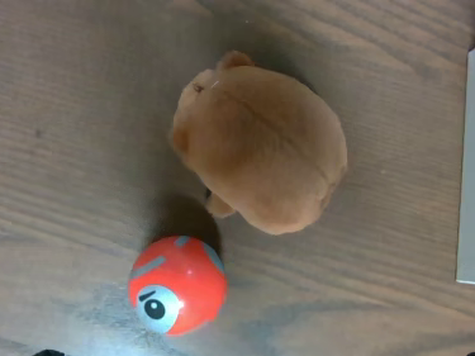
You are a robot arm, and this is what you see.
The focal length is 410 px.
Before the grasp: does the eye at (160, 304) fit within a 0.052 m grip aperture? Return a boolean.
True
